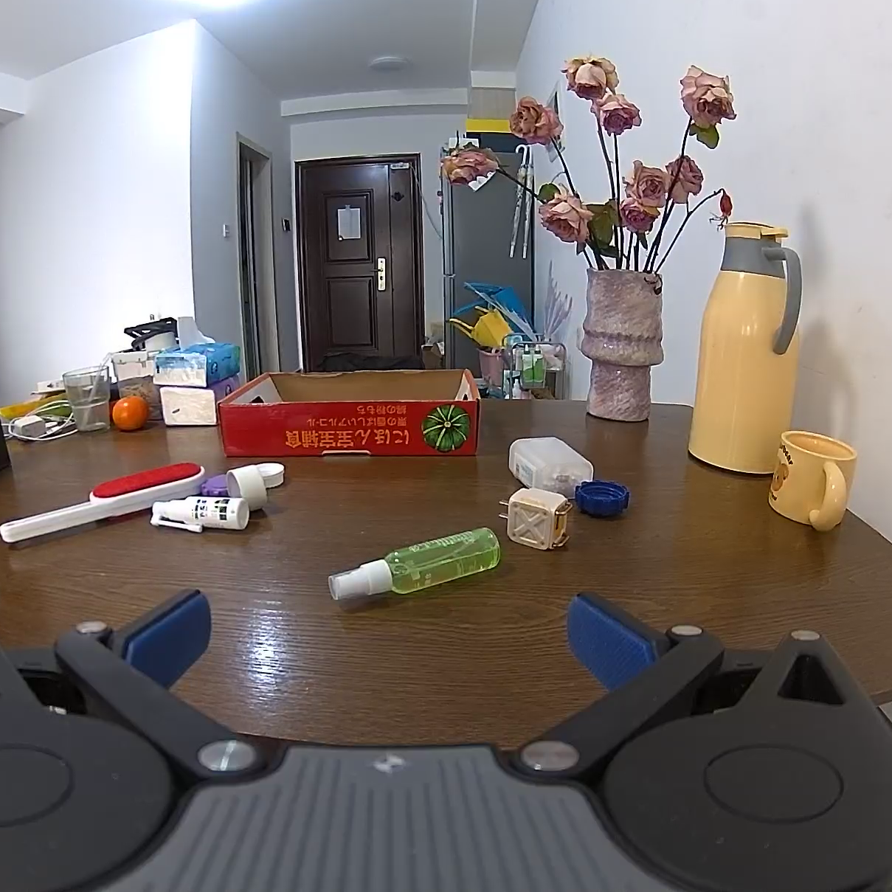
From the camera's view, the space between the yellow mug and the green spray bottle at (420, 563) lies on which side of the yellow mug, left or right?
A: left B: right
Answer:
A
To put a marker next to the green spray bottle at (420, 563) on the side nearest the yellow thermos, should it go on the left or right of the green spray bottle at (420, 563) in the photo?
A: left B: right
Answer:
B
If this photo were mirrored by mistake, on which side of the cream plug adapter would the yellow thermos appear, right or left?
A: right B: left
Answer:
B
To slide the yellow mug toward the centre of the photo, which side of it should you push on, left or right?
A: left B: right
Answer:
B
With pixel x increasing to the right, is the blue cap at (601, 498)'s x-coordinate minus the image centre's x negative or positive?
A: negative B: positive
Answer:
B
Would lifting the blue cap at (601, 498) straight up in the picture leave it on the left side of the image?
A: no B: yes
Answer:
A
